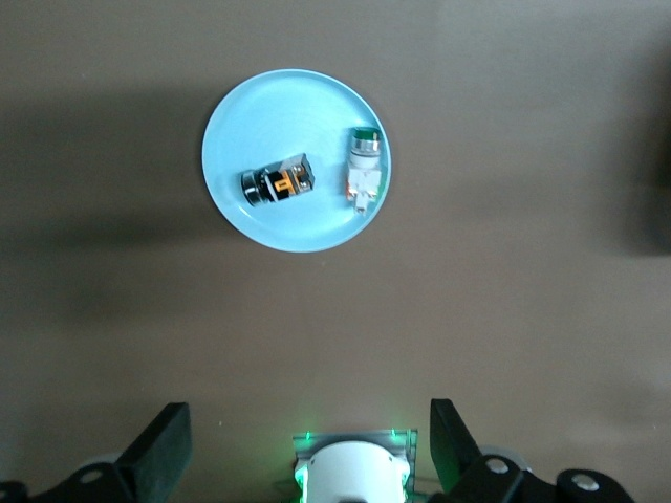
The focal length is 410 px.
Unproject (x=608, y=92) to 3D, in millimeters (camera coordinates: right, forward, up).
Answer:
(258, 385, 156)

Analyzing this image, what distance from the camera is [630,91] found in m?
0.39

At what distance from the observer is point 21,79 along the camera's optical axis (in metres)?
0.37

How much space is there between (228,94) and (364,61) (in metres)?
0.13

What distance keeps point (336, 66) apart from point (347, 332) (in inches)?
12.50

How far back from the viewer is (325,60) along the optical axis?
1.209 ft

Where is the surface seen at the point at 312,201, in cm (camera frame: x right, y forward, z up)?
(-2.8, 43.5, 5.8)

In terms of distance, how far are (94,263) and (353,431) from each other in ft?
1.43

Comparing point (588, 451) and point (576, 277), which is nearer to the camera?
point (576, 277)

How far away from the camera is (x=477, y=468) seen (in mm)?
104

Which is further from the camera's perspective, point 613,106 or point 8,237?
point 8,237

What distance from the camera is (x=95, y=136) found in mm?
399

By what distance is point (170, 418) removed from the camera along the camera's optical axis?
134mm

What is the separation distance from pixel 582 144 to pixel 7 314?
0.70 metres

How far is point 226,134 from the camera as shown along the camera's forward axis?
39.7 centimetres

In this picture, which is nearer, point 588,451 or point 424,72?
point 424,72

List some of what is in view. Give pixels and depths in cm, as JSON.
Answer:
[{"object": "orange switch", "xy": [278, 183], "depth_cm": 39.0}, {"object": "small white-and-green component", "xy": [364, 169], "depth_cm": 38.5}, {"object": "round blue plate", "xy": [236, 130], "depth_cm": 39.5}]

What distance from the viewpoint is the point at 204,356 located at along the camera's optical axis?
549mm
